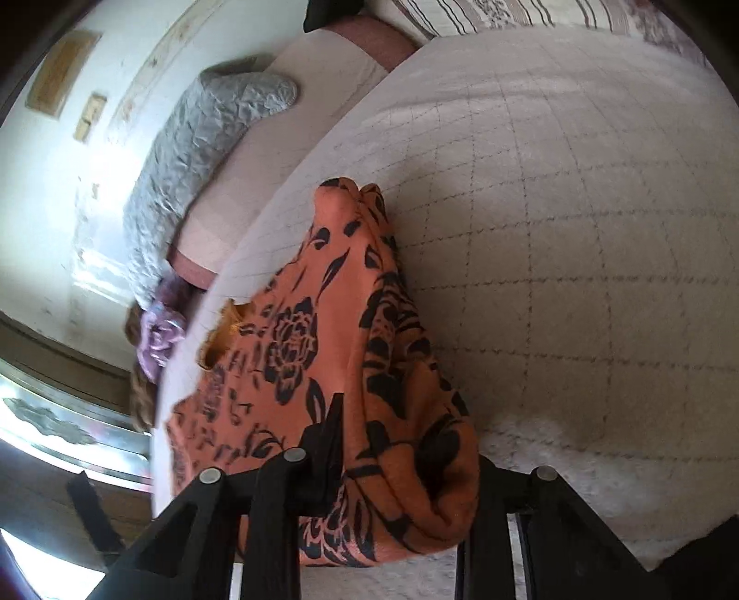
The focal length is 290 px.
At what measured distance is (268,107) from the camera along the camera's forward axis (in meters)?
0.423

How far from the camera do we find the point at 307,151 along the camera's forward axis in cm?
50.1

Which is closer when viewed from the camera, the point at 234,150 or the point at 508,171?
the point at 508,171

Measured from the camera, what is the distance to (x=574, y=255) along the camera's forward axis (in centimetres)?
10.7

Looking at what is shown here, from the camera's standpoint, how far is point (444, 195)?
17.7cm

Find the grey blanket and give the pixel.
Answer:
[203, 139]

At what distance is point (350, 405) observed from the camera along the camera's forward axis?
0.086 metres

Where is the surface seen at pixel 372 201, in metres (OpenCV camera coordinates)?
(0.000, -0.081, 0.182)

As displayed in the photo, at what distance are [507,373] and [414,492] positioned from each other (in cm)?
7.4

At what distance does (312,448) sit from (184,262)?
0.721m

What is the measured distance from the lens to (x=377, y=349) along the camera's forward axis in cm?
9.9

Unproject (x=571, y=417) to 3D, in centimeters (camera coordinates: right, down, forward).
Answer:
(7.9, 3.8, 8.8)

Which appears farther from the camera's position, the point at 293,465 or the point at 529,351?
the point at 529,351

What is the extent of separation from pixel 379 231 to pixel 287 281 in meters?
0.115

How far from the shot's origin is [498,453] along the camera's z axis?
0.337 ft

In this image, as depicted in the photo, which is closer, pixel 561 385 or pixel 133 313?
pixel 561 385

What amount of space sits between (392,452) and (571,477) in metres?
0.076

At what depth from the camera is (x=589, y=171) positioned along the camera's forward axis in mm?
108
